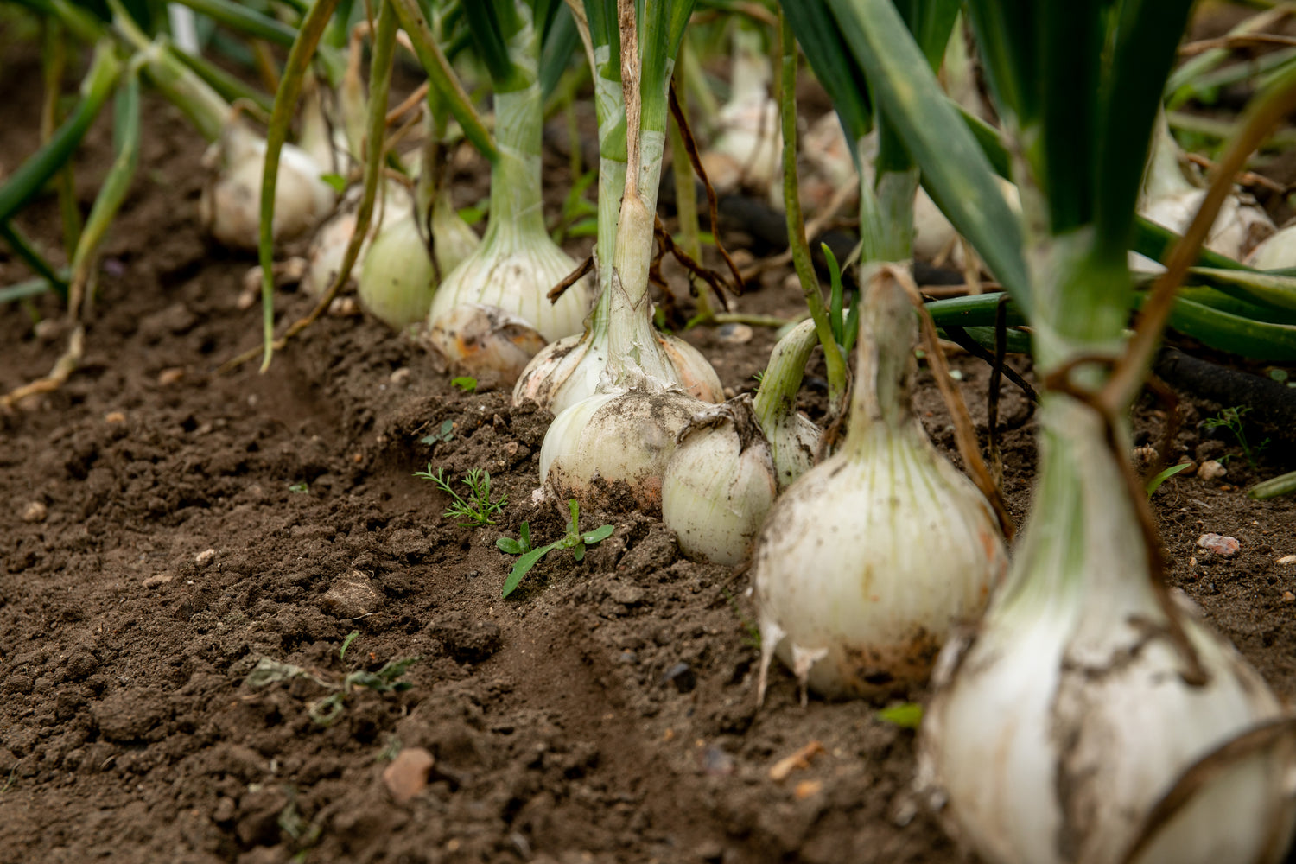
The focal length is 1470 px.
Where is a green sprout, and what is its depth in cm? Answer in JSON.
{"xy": [541, 552], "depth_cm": 57.0}
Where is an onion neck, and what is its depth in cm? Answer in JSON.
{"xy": [634, 272], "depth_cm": 61.6}
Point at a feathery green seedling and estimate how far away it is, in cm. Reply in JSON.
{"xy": [333, 684], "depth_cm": 52.7}
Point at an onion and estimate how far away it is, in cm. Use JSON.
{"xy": [873, 535], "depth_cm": 45.6}
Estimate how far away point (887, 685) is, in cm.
46.8
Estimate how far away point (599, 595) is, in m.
0.549
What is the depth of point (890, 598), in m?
0.454
